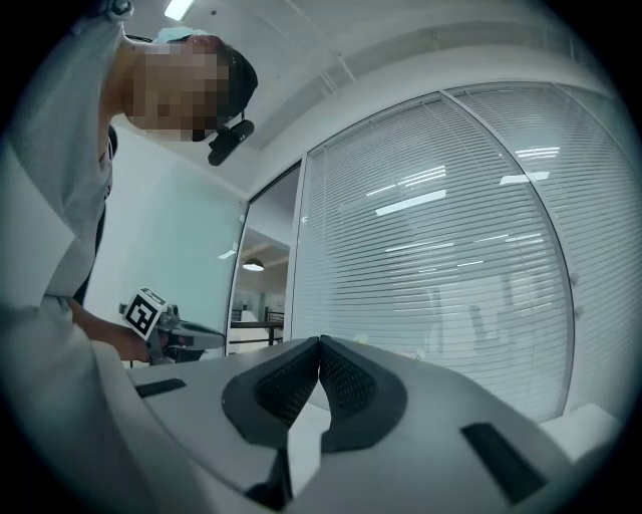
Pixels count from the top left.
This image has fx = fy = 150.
**Find the depth of the point at (278, 170). [m] Answer in a sentence.**
From the look of it, the point at (278, 170) is 1.310 m from the camera.

**How far does the point at (251, 206) lie from the point of view of this shot (m)? Answer in a sentence.**
In this image, the depth of the point at (251, 206) is roughly 1.623 m.

**Distance of the point at (325, 176) from the lens (m)? Answer in a sentence.**
From the lens, the point at (325, 176) is about 0.890 m away.

**Looking at this photo, is the point at (440, 257) or the point at (356, 148) farther from where the picture was taken? Answer in a sentence.**
Of the point at (440, 257) and the point at (356, 148), the more remote from the camera is the point at (356, 148).

**Would you say the point at (460, 241) sits under 0.86 m away from the camera?**
Yes

**In this picture, how far from the camera is the point at (296, 177) (m)? Answer in a sentence.**
In camera coordinates, the point at (296, 177) has a depth of 1.317 m.

